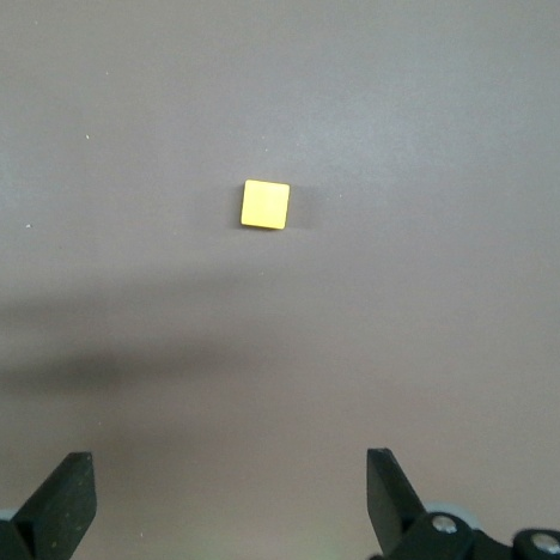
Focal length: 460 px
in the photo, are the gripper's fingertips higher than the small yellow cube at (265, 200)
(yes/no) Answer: No.
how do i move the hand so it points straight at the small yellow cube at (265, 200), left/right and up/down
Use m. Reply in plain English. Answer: Move 0.019 m right and 0.118 m up to align with the small yellow cube at (265, 200).
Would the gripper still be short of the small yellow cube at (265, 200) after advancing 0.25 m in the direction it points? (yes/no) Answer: yes
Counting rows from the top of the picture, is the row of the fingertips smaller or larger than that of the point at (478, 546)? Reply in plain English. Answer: The row number is smaller for the fingertips.
